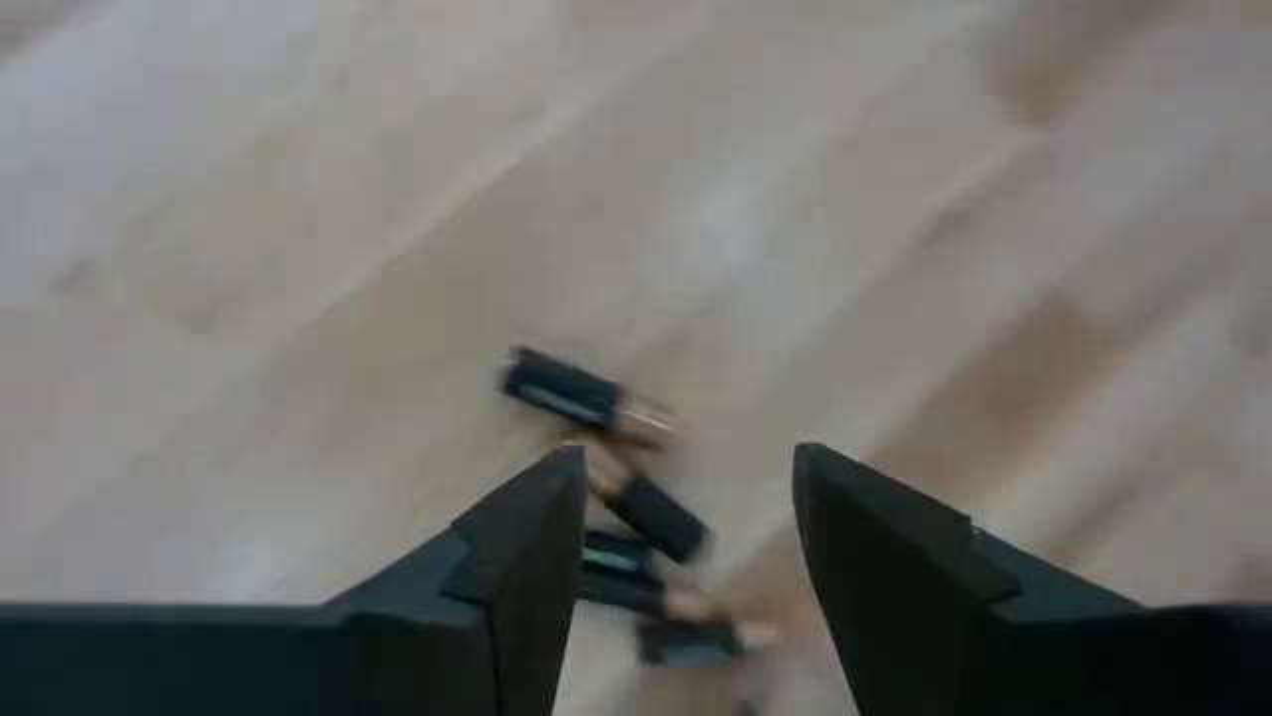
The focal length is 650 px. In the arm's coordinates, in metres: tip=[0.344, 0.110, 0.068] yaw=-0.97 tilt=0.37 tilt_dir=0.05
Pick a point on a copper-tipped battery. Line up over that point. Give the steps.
Copper-tipped battery: at (549, 384)
Going straight down, the gripper lands at: (622, 422)
Gap right in the picture ~ -0.021 m
Gap up in the picture ~ 0.012 m
Picture right, in the arm's axes = (cos(yaw), sin(yaw)) = (cos(-0.97), sin(-0.97)) = (0.565, -0.825)
Picture up, in the arm's axes = (-sin(yaw), cos(yaw)) = (0.825, 0.565)
Move = gap right * picture right + gap up * picture up = -0.021 * (0.565, -0.825) + 0.012 * (0.825, 0.565) = (-0.002, 0.024) m
Target = tip + move = (0.344, 0.110) + (-0.002, 0.024) = (0.342, 0.134) m
Length of the move = sqrt((-0.002)**2 + 0.024**2) = 0.024 m
Lined up already (within 0.02 m)? 0.024 >= 0.02, so no
